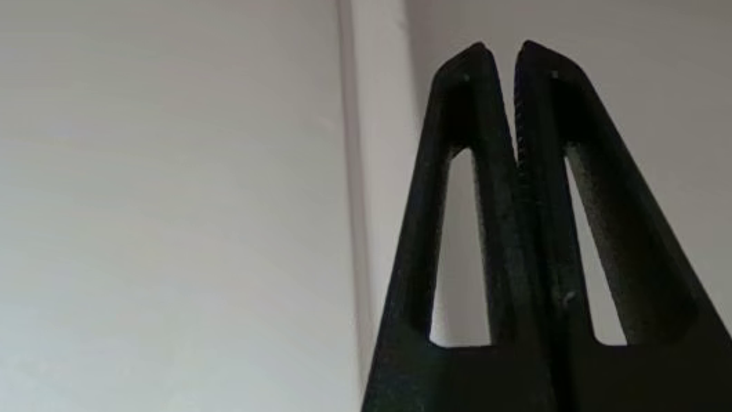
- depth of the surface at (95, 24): 0.36 m
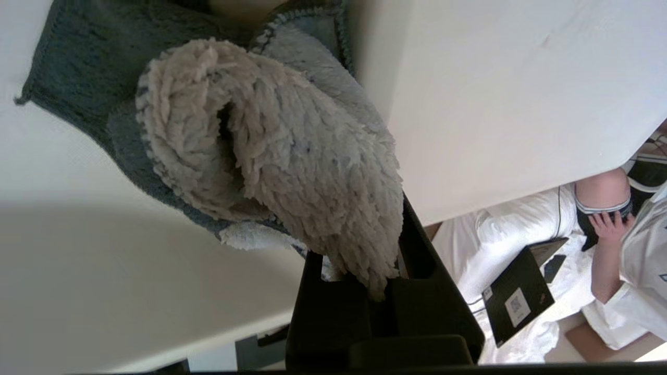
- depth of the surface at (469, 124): 0.21 m
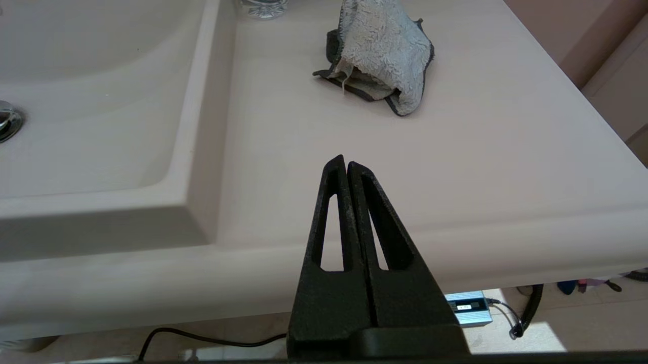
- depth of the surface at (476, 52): 0.37 m
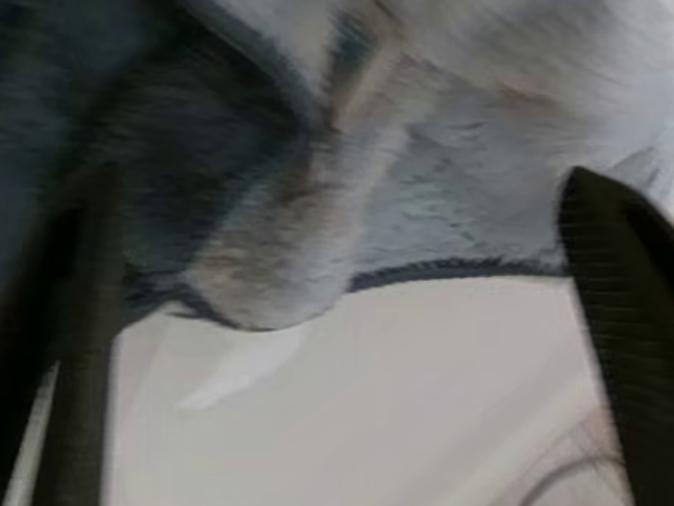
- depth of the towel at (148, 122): 0.18 m
